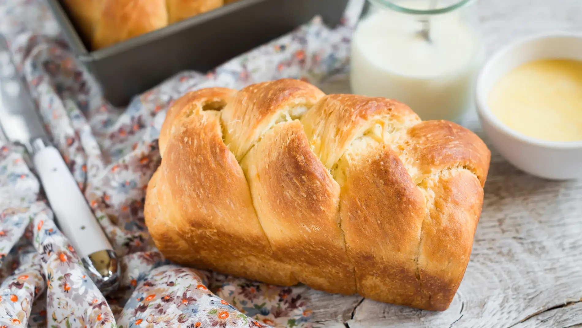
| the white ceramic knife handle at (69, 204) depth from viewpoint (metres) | 0.53 |
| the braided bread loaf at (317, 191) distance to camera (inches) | 18 |
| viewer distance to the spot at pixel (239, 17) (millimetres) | 591 |
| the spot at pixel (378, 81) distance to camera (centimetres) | 55 |
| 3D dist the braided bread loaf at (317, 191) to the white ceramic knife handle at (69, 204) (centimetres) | 18 |
